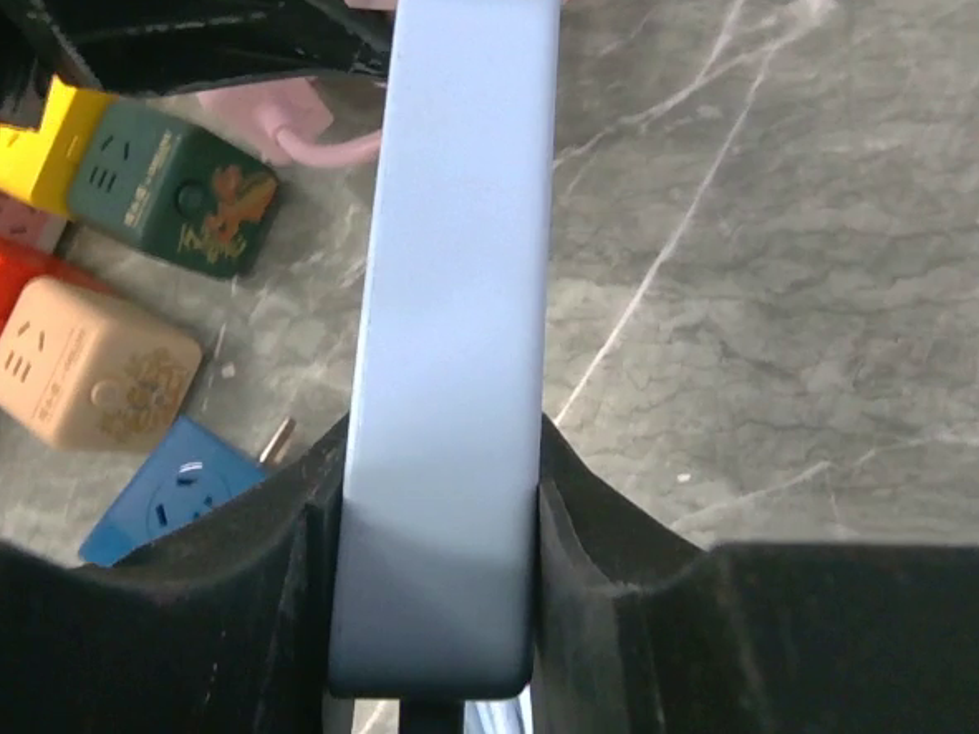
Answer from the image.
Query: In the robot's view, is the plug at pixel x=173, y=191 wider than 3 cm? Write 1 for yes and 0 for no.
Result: 1
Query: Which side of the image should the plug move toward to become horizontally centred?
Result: right
